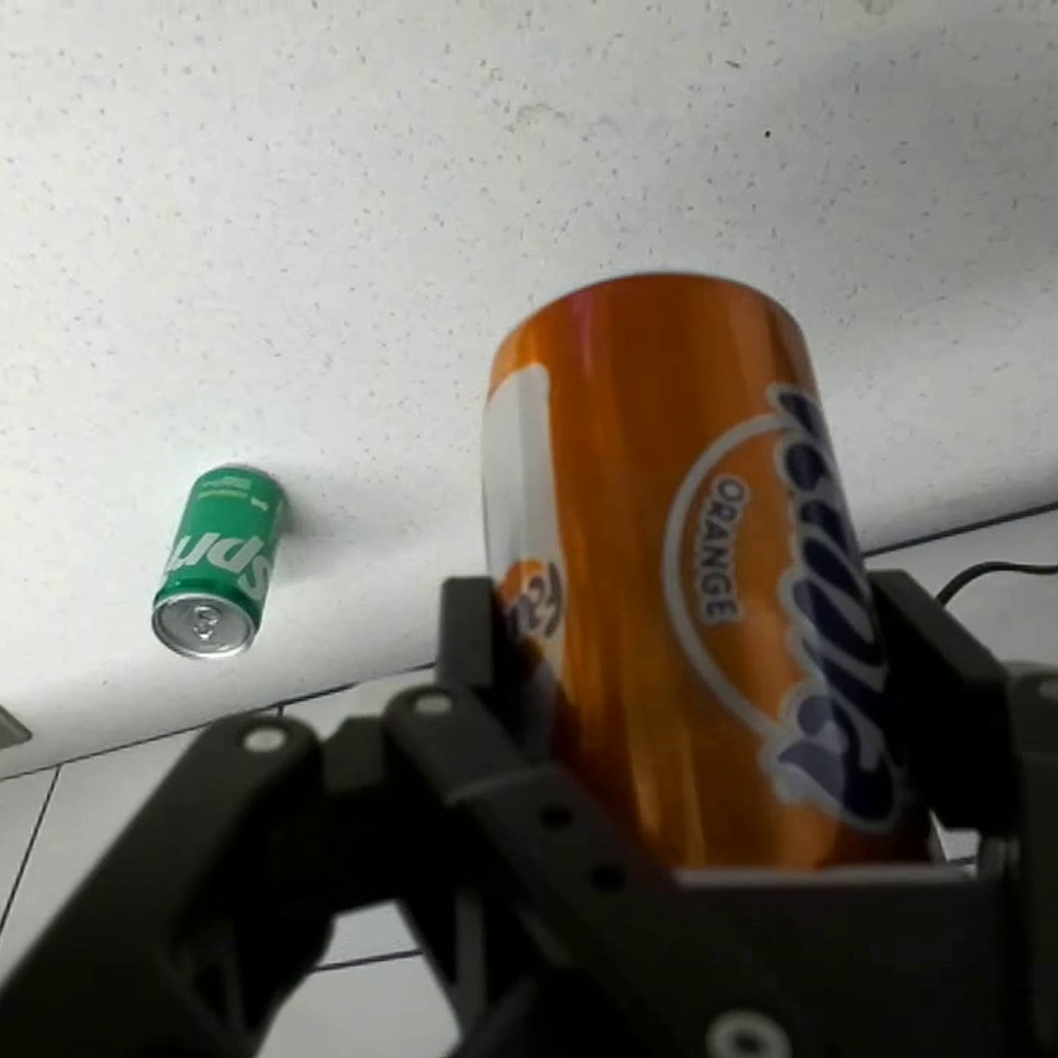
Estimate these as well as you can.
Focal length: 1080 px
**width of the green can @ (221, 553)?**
0.053 m

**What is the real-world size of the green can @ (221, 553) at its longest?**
0.111 m

